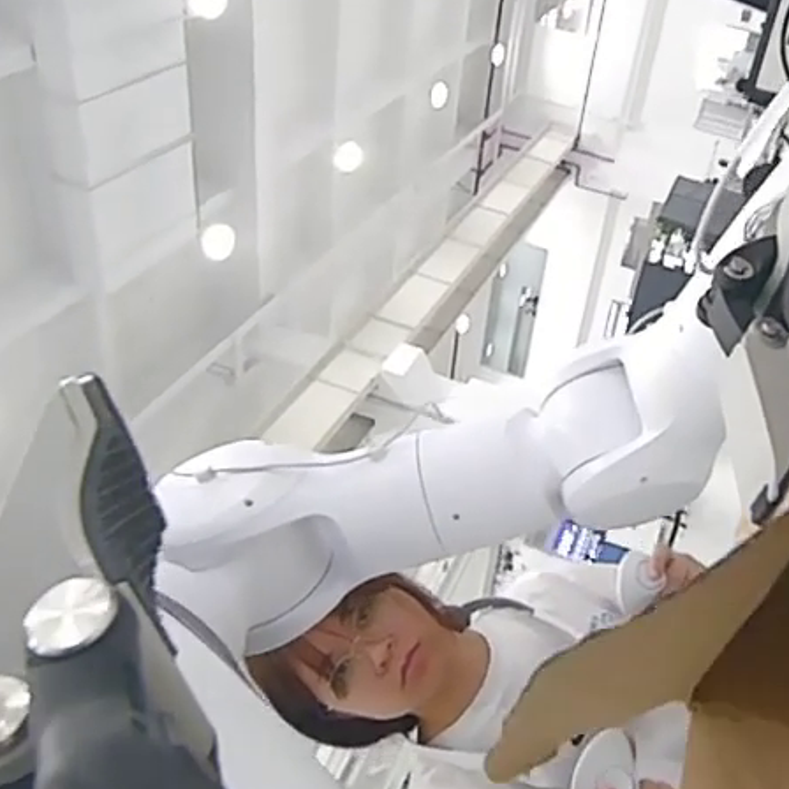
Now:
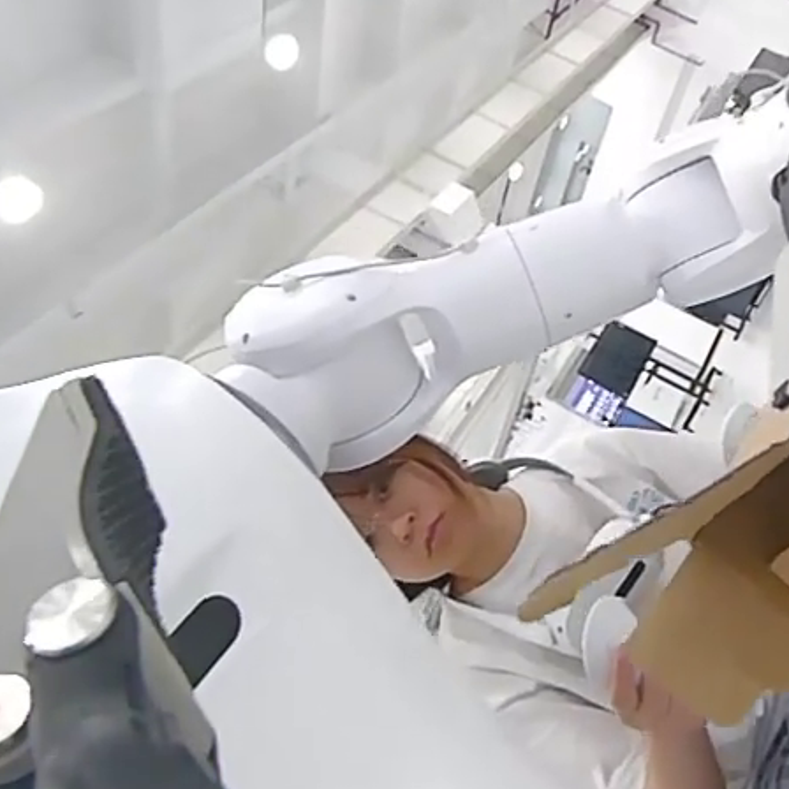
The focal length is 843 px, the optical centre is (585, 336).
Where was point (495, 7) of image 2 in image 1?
[422, 172]
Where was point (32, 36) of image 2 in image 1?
out of view
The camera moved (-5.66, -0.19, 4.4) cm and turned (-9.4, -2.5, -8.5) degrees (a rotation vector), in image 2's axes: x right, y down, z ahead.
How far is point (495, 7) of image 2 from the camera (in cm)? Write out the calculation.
Same point in image 1: (422, 172)
Lens distortion: small
With the camera's turn undone = (422, 172) rotated by (9.4, 2.5, 8.5) degrees = (490, 4)
Disparity in x = 490 − 495 = -5 px, too small to triangulate
Depth by eye ≈ 655.7 cm
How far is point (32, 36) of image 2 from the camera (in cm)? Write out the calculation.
Same point in image 1: out of view, so can't triangulate
Depth by eye ≈ 397.3 cm
